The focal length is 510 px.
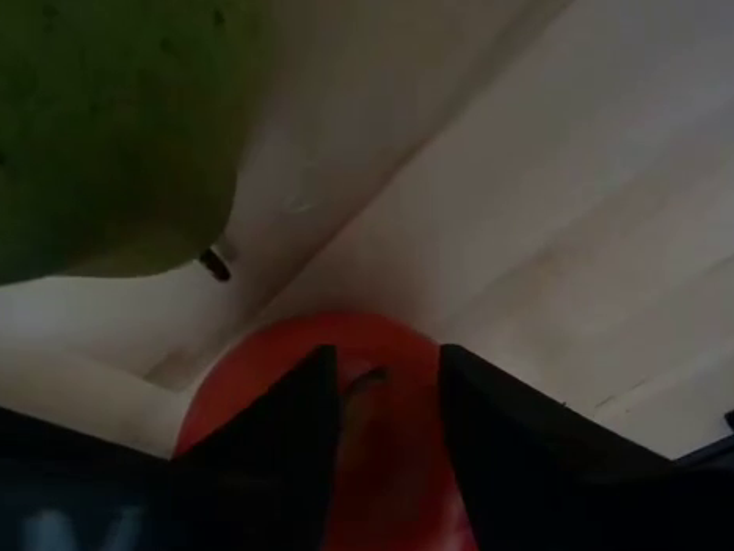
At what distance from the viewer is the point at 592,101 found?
0.388 ft

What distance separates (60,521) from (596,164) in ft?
0.434

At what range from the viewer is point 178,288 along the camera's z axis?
143 mm

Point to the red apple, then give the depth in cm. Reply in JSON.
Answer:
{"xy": [367, 343], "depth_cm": 12.9}

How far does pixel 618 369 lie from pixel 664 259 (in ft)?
0.170

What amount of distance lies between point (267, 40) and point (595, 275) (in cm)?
11.5

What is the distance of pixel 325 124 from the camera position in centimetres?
11.3

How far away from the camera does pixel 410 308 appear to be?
0.156 meters

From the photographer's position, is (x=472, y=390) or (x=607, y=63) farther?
(x=607, y=63)

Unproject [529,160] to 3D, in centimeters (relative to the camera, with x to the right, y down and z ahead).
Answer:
(4.0, -2.8, 12.7)

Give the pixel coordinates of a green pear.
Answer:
(14, 135)

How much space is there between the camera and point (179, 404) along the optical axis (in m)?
0.181

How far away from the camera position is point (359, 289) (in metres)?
0.147

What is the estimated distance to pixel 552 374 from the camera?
0.617 feet

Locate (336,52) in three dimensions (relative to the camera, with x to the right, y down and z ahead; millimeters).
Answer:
(-6, -45, 103)

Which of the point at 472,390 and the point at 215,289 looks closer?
the point at 472,390

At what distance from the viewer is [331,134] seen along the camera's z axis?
0.376 ft

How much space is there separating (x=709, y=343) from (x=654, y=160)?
87mm

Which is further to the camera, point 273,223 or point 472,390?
point 273,223
